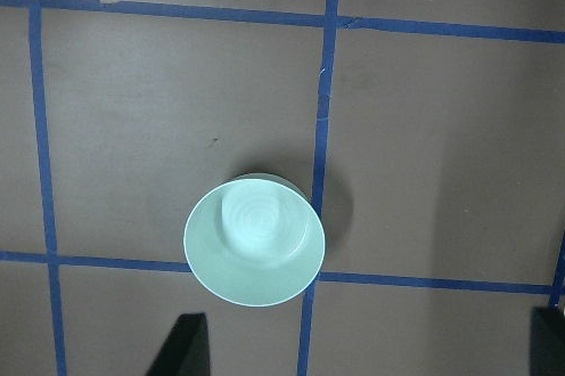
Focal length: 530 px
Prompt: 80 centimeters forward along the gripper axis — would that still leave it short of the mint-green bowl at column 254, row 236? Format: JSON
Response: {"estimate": false}

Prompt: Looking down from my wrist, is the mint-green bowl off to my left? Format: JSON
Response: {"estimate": true}

